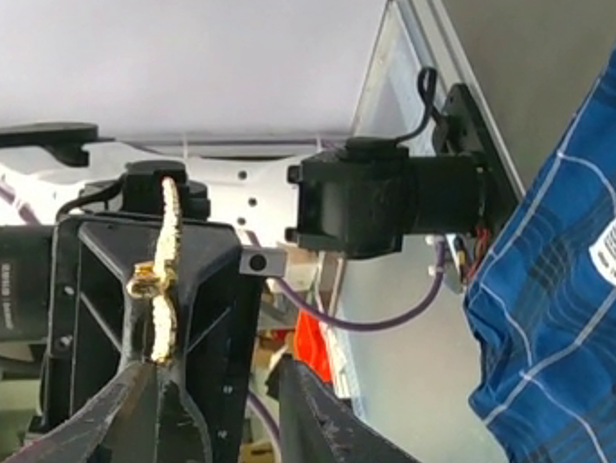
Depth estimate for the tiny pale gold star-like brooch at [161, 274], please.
About 158 mm.

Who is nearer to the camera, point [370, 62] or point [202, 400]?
Point [202, 400].

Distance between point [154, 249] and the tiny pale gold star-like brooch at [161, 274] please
About 49 mm.

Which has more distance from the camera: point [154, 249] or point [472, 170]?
Point [472, 170].

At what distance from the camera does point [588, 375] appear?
About 432 mm.

